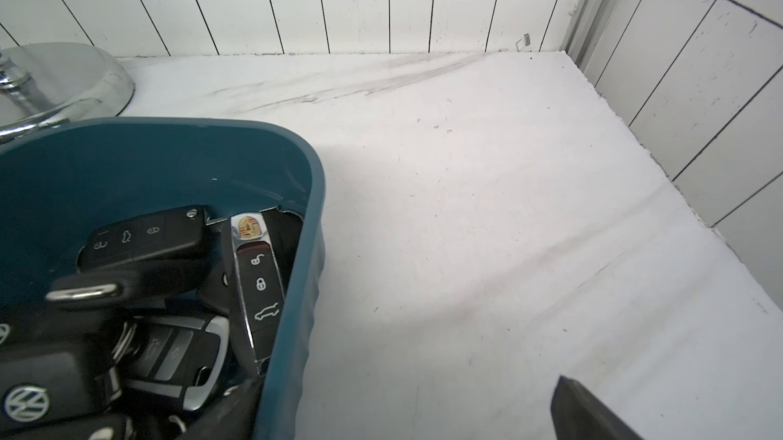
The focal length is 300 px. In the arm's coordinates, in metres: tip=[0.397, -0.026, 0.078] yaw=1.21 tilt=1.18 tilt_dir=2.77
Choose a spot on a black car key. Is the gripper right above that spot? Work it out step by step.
Black car key: at (169, 233)
Spot straight below the gripper: (408, 432)
Gap right in the image ≈ -0.142 m
Gap up in the image ≈ 0.087 m
Image right, in the arm's axes = (cos(yaw), sin(yaw)) = (cos(1.21), sin(1.21)) = (0.353, 0.936)
Image up, in the arm's axes = (-sin(yaw), cos(yaw)) = (-0.936, 0.353)
Move = gap right × image right + gap up × image up = -0.142 × (0.353, 0.936) + 0.087 × (-0.936, 0.353) = (-0.132, -0.102) m
Goal = tip + move = (0.397, -0.026) + (-0.132, -0.102) = (0.265, -0.128) m
Distance to move = √((-0.132)² + (-0.102)²) = 0.167 m
Lined up (within 0.02 m)? 0.167 ≥ 0.02, so no
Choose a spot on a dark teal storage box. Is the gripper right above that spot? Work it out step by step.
Dark teal storage box: at (83, 174)
Spot straight below the gripper: (408, 432)
Gap right in the image ≈ -0.183 m
Gap up in the image ≈ 0.102 m
Image right, in the arm's axes = (cos(yaw), sin(yaw)) = (cos(1.21), sin(1.21)) = (0.353, 0.936)
Image up, in the arm's axes = (-sin(yaw), cos(yaw)) = (-0.936, 0.353)
Move = gap right × image right + gap up × image up = -0.183 × (0.353, 0.936) + 0.102 × (-0.936, 0.353) = (-0.160, -0.135) m
Goal = tip + move = (0.397, -0.026) + (-0.160, -0.135) = (0.237, -0.161) m
Distance to move = √((-0.160)² + (-0.135)²) = 0.209 m
Lined up (within 0.02 m)? 0.209 ≥ 0.02, so no
